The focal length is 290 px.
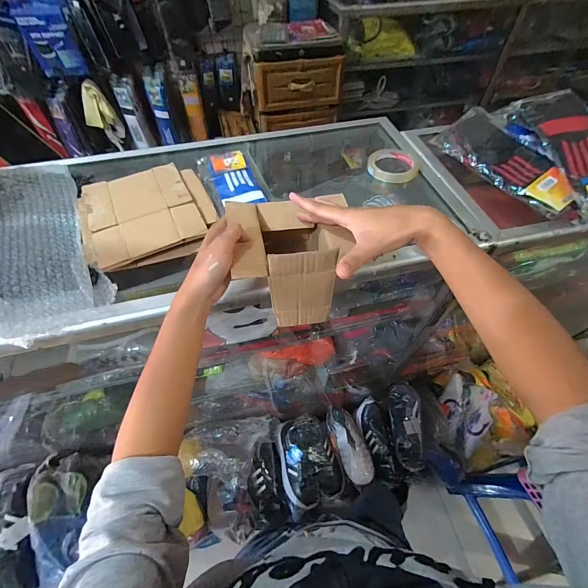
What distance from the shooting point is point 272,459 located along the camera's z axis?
37.48 inches

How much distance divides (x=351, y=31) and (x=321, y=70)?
0.352 meters

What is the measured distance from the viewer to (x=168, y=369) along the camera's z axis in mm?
320

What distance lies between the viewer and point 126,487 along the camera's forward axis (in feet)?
0.898

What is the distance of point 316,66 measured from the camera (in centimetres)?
137.7

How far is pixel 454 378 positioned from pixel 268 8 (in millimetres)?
1884

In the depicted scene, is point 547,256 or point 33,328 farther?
point 547,256

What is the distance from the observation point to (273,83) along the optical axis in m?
1.409

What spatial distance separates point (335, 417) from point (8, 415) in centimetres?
97.5

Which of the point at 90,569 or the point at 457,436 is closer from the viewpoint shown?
the point at 90,569

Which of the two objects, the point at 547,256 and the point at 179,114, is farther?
the point at 179,114

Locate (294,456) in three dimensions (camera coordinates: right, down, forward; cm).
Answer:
(0.4, 54.2, 95.9)

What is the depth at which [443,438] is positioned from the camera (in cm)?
105.2

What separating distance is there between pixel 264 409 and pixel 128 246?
0.760 m

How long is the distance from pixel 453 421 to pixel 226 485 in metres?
0.800

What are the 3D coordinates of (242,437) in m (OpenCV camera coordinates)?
(-0.156, 0.441, 0.887)

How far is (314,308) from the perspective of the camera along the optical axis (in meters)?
0.405

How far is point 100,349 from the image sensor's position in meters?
0.547

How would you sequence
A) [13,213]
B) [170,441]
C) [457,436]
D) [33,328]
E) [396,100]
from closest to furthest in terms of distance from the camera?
[170,441]
[33,328]
[13,213]
[457,436]
[396,100]

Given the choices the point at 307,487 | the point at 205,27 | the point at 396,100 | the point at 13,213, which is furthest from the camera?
the point at 396,100

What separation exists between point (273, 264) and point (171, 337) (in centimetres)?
13.6

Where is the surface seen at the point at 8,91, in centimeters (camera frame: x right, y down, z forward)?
(-130.1, -91.9, 138.8)

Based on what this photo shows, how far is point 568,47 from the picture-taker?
1.828 m
